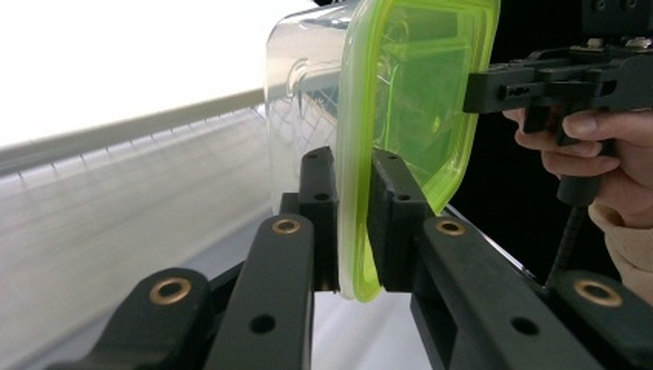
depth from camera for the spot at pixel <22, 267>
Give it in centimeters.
26 centimetres
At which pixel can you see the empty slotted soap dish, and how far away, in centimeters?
No empty slotted soap dish in view
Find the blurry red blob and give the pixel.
No blurry red blob in view
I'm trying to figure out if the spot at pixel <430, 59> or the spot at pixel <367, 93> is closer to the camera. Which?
The spot at pixel <367, 93>
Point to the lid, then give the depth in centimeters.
<415, 100>, 19 centimetres
